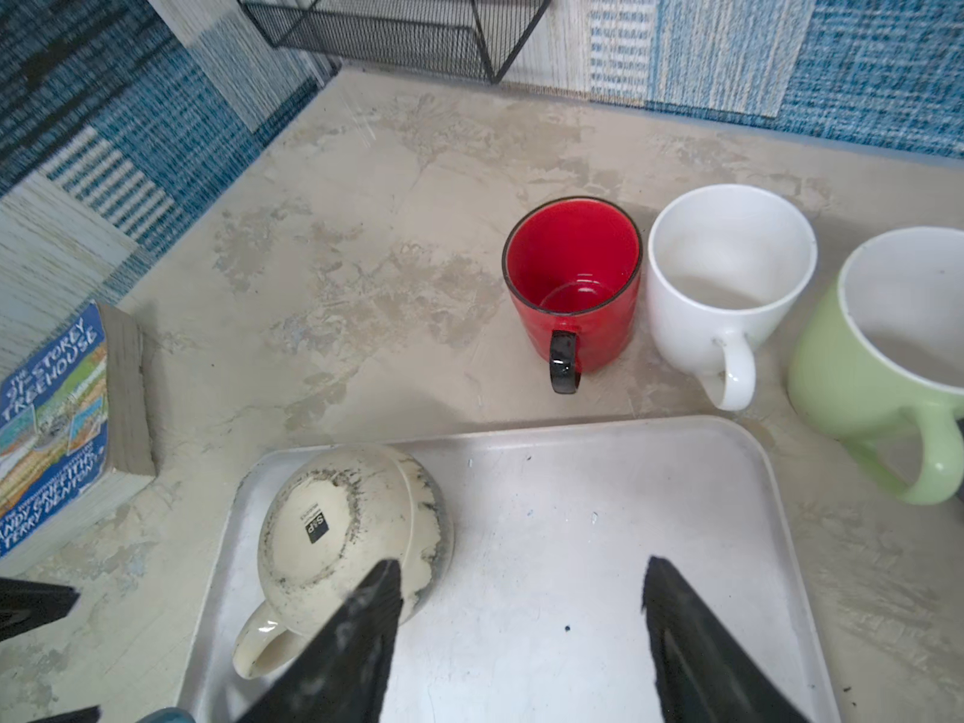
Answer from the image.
1. Should the photographer's focus distance for the beige mug near column 358, row 508 be set farther or nearer compared with that for the red mug near column 572, row 257?
nearer
2. Starting at the green mug near column 941, row 327 and applying the offset to the white mug near column 732, row 254 twice, on which side of the white mug near column 732, row 254 do you land, right or left?
left
3. Would a robot that believes the red mug near column 572, row 257 is further right than the beige mug near column 358, row 508 in this view be mistaken?
no
4. In a mirror-image copy of the picture, is the beige mug near column 358, row 508 farther left than the red mug near column 572, row 257?
no
5. To slide the white mug near column 732, row 254 until it touches the green mug near column 941, row 327, which way, left or right, must the white mug near column 732, row 254 be pushed as seen in the image?
right
